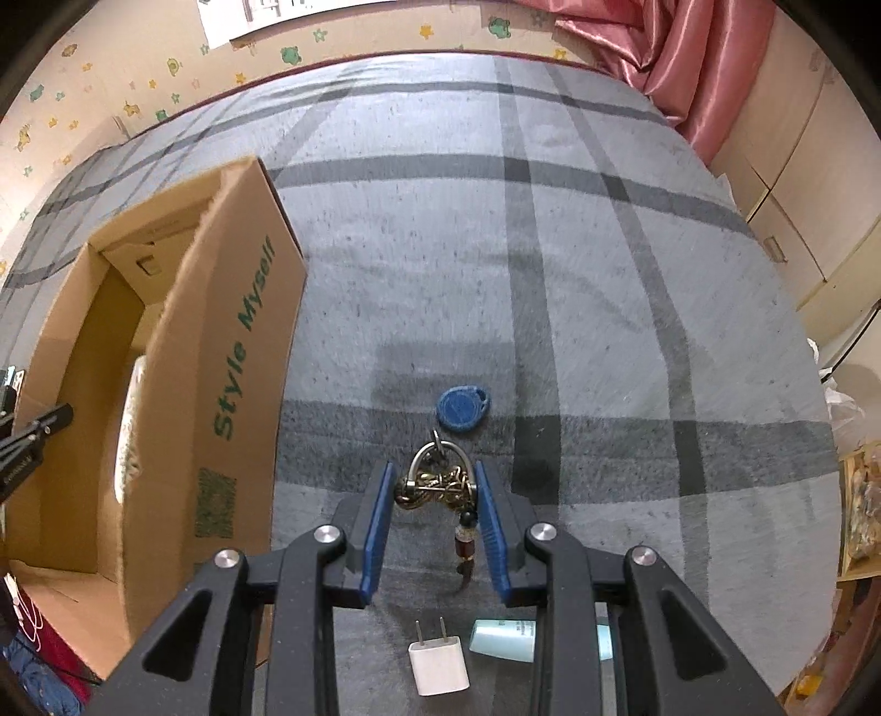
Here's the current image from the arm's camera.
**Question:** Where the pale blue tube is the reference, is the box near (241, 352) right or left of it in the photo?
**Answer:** left

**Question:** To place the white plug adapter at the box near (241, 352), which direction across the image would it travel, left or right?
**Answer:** left

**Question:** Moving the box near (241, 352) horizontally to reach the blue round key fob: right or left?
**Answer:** right

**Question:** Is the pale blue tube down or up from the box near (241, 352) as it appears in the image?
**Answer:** down

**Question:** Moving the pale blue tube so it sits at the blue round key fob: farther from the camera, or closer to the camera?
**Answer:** farther

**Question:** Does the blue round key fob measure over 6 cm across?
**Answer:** nope

